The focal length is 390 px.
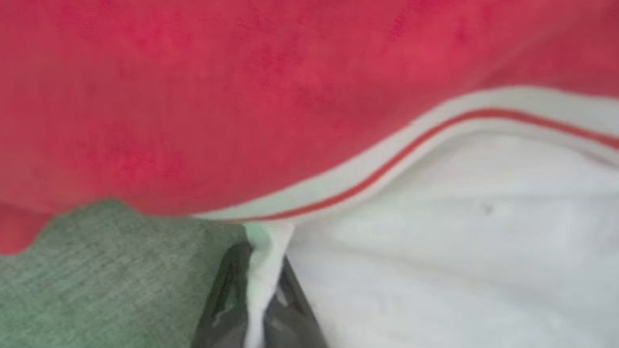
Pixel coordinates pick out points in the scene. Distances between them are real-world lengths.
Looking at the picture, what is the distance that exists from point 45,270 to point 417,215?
0.257 feet

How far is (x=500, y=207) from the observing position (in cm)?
9.4

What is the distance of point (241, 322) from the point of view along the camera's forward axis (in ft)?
0.233

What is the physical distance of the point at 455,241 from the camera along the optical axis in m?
0.090

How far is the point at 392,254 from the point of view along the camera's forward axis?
8.9cm

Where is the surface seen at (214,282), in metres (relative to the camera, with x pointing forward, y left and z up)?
(0.081, 0.020, -0.023)

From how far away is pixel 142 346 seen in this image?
0.078 metres

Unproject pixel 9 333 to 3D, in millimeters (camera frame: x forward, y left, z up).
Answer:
(71, 61, -33)

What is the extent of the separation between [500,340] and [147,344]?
83mm

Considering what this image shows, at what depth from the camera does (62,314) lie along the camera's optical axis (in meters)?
0.073

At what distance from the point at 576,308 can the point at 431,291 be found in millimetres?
43

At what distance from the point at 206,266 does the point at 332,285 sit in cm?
2.8

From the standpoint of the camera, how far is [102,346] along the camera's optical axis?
75mm

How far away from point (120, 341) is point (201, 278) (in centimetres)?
2.1

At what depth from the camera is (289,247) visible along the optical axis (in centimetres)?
8.7

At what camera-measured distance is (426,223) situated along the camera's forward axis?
0.088 metres

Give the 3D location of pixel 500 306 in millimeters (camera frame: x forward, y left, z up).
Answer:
(97, -45, -31)
